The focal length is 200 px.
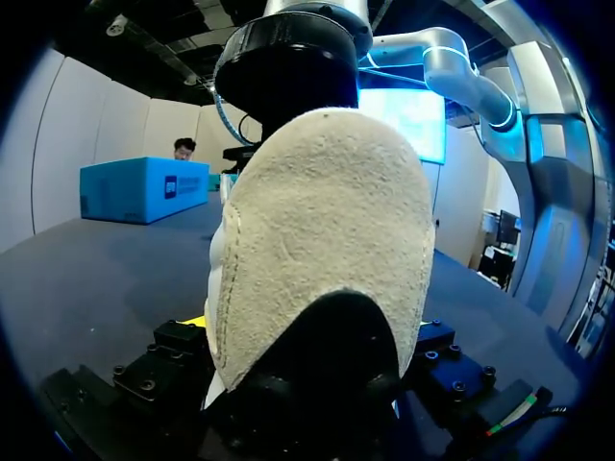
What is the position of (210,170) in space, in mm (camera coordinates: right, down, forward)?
(-1254, -854, 2390)

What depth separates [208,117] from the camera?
2237 mm

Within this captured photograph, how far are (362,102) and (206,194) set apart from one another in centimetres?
162.2

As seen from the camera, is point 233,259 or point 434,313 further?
point 434,313

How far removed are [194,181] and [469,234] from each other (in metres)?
2.948

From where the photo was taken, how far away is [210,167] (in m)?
2.380

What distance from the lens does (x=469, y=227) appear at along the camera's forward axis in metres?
2.041

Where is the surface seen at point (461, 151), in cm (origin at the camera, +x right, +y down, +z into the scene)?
(196.3, -105.4, 183.4)

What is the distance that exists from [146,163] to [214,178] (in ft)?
5.054

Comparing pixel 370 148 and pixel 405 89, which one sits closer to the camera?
pixel 370 148

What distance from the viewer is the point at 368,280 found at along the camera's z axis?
0.164 feet

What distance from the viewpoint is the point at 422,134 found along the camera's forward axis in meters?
1.288

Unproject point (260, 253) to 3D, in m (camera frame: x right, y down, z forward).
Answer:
(-0.011, 0.005, 0.051)

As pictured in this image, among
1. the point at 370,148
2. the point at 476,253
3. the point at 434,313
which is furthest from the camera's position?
the point at 476,253

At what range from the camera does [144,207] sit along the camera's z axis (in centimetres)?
31.5

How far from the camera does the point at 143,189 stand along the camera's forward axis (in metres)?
0.304

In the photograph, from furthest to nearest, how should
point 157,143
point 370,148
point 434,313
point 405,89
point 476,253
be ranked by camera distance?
point 476,253 → point 157,143 → point 405,89 → point 434,313 → point 370,148

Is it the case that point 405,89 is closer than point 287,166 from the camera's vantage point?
No

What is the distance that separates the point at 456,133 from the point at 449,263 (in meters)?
2.575

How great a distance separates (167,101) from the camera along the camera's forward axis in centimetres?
174.0

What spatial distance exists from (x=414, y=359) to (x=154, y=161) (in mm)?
479

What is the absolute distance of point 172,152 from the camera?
2094mm

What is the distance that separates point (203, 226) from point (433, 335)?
40.8cm
